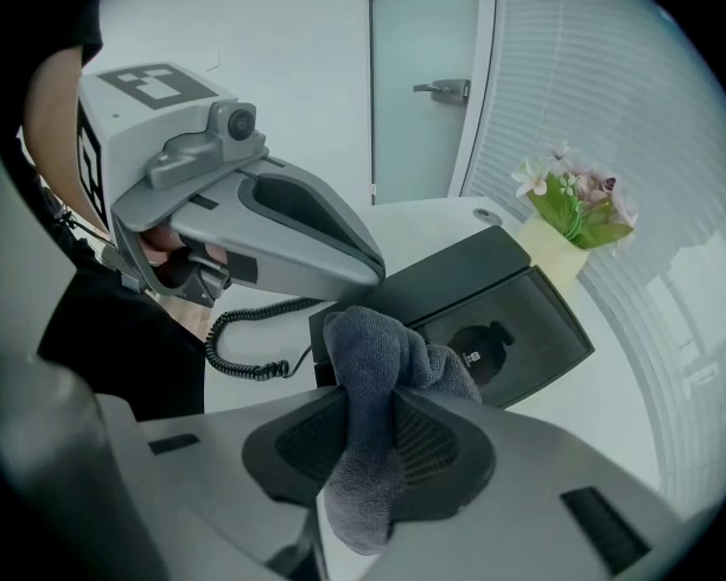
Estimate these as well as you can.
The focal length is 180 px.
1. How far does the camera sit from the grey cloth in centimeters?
10.0
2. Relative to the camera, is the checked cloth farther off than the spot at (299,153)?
can't see any checked cloth
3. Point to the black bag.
can't see any black bag
